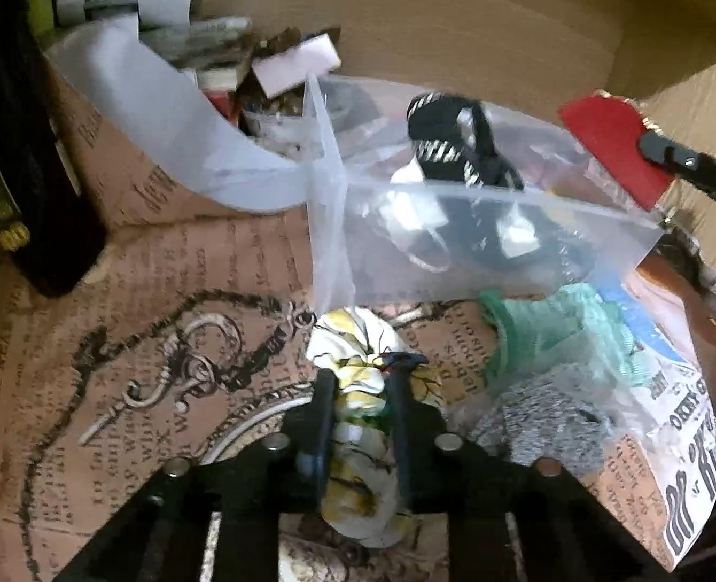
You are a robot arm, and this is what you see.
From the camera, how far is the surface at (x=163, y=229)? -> The z-distance from the camera to the surface at (x=163, y=229) is 18.3cm.
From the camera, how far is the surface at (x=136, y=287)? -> The z-distance from the camera to the surface at (x=136, y=287) is 15.6cm.
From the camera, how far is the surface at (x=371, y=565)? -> The z-distance from the camera to the surface at (x=371, y=565) is 8.4cm.
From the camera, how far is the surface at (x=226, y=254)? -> The z-distance from the camera to the surface at (x=226, y=254) is 18.2cm.
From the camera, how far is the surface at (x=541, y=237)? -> The z-distance from the camera to the surface at (x=541, y=237) is 14.5cm.
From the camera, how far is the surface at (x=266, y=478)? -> The z-distance from the camera to the surface at (x=266, y=478) is 6.4cm.
